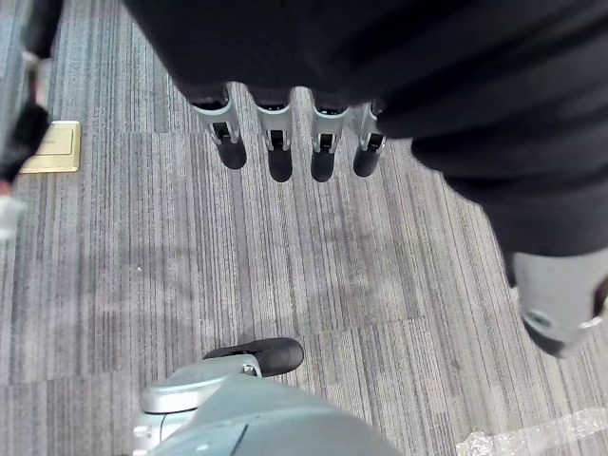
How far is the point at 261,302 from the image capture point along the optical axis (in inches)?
23.01

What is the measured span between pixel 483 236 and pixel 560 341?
717 mm

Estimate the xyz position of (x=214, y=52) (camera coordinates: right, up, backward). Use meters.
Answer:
(-0.022, 0.043, -0.066)

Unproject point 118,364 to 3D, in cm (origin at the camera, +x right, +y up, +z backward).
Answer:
(-34.7, -21.4, -52.6)

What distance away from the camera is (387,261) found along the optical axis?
650 mm

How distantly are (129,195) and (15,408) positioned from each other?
16.33 inches

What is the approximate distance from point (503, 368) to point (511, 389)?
4.5 centimetres

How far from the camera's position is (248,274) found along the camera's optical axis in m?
0.596

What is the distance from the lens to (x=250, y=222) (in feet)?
2.042

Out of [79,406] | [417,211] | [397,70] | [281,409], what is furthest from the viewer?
[417,211]

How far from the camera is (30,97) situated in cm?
17.2

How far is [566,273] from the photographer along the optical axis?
6.8cm

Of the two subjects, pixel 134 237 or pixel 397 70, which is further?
pixel 134 237

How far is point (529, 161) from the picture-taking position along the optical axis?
0.055 m

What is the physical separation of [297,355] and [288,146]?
0.477 m

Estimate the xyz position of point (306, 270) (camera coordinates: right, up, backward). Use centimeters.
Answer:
(-1.1, -5.2, -61.2)

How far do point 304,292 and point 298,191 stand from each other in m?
0.221

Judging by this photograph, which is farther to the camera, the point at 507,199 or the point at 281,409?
the point at 281,409

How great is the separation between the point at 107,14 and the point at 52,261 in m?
0.590

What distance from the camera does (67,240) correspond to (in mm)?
554

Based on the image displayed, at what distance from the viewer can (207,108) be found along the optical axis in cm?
11.9

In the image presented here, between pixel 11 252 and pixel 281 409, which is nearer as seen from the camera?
pixel 281 409

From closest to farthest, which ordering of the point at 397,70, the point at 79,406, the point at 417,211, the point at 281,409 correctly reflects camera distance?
the point at 397,70 < the point at 281,409 < the point at 79,406 < the point at 417,211
